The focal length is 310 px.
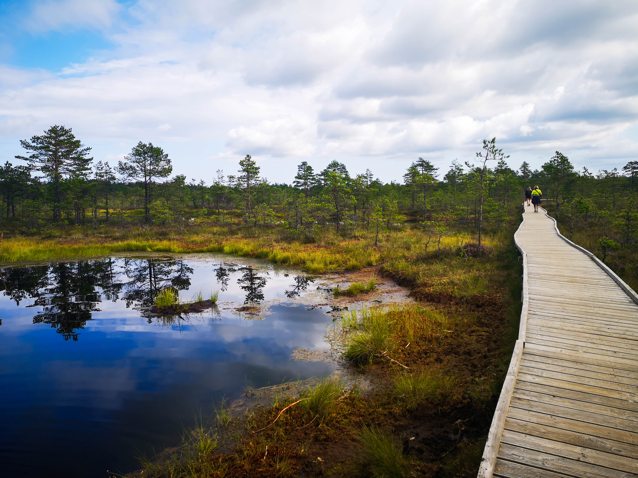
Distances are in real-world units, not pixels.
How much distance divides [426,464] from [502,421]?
0.95 metres

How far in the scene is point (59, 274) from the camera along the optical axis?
1404 cm

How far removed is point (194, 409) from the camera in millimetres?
5055

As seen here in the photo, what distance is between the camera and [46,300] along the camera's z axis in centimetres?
1073

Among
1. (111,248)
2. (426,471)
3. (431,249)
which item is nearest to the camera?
(426,471)

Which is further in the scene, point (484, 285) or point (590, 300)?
point (484, 285)

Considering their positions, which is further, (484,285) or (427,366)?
(484,285)

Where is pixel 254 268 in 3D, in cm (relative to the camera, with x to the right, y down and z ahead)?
(-313, 143, 1520)

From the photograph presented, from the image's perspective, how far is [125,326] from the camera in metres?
8.57

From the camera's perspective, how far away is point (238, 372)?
619 centimetres

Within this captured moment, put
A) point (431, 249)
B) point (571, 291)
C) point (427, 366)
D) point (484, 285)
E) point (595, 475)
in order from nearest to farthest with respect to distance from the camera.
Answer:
point (595, 475), point (427, 366), point (571, 291), point (484, 285), point (431, 249)

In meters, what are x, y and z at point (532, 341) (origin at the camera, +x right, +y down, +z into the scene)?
(3.38, 1.63, 4.98)

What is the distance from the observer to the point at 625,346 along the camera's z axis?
15.3 feet

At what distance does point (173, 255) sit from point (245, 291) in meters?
9.09

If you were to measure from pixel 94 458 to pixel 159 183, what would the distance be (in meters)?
33.8

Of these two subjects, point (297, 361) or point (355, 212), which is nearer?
point (297, 361)

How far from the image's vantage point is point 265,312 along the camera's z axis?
9.52 metres

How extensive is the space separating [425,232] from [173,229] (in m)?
21.4

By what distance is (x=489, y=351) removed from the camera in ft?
19.7

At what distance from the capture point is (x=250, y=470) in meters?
3.59

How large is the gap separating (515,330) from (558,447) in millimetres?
3852

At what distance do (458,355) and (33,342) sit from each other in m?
9.77

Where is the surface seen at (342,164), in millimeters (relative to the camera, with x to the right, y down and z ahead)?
(2961, -9265, 39281)
